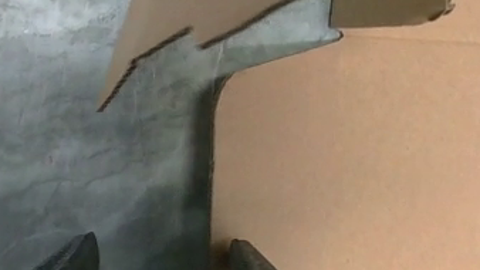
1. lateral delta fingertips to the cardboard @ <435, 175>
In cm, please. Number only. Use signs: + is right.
+9.1
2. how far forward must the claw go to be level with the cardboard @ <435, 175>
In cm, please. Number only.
4.2
